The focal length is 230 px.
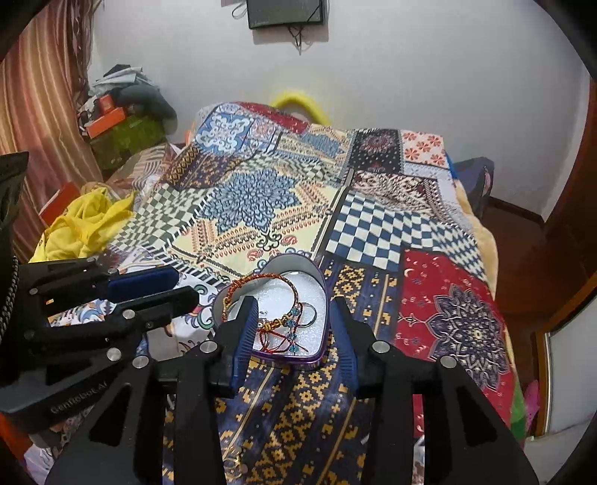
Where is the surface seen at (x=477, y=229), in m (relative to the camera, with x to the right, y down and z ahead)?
(0.349, -0.033, 0.327)

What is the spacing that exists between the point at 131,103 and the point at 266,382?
169.5 centimetres

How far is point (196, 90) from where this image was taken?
3.815 feet

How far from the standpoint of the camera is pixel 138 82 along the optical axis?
1005 millimetres

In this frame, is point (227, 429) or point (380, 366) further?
point (227, 429)

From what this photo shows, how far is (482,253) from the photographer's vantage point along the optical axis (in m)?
0.284

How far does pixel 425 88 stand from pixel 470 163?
47.7 cm

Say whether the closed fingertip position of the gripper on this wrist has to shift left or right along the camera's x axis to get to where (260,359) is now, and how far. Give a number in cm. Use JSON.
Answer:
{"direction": "left", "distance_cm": 2.7}

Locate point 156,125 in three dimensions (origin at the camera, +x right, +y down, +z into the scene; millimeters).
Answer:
(-986, -891, 1313)

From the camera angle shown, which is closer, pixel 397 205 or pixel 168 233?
pixel 168 233

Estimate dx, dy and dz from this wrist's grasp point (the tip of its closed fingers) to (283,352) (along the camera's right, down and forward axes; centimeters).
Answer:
(-0.7, 4.0, 2.6)

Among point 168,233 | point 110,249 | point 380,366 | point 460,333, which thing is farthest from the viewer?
point 110,249

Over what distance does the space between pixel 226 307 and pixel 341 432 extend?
0.445 ft

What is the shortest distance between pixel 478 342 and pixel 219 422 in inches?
9.43

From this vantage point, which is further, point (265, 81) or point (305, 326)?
point (265, 81)

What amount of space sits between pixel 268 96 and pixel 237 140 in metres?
0.885

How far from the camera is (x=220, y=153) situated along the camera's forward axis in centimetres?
49.2

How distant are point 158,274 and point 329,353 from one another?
0.145 m

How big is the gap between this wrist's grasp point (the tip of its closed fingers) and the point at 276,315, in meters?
0.059

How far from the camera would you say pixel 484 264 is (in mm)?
266

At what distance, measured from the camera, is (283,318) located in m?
0.176

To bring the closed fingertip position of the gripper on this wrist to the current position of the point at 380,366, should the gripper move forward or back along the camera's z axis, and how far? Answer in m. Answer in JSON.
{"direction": "back", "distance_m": 0.060}

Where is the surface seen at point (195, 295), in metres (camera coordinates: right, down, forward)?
(-0.059, 0.030, 0.131)

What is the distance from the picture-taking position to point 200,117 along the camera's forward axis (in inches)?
21.82

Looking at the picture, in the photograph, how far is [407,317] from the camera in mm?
182

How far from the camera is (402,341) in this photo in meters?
0.168

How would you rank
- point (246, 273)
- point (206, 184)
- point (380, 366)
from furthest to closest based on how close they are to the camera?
point (206, 184), point (246, 273), point (380, 366)
